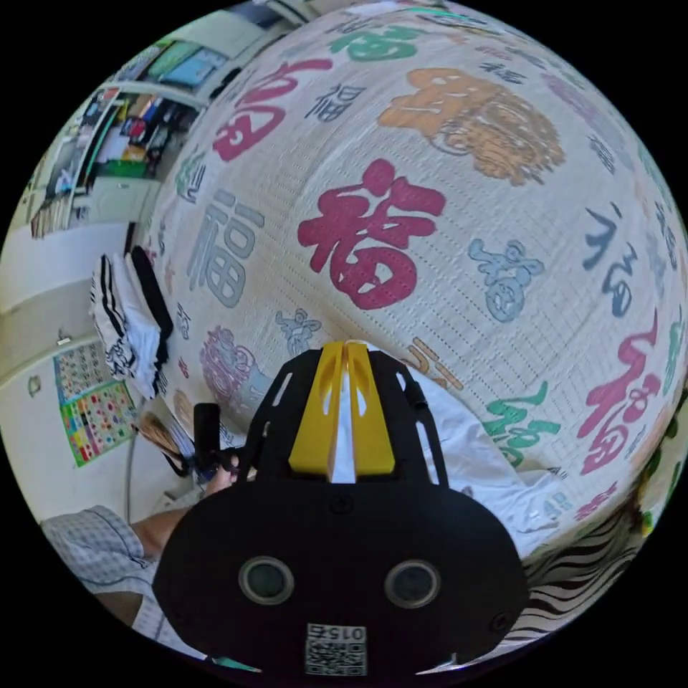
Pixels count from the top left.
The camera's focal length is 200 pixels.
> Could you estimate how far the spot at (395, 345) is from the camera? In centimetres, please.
16.9 cm
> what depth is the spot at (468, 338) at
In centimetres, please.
14.5 cm
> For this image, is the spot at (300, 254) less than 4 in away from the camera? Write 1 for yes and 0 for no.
0
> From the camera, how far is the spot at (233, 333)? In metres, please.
0.240 m
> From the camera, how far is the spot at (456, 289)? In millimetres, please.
139 mm
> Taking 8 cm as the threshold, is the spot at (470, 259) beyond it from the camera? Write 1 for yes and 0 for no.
1
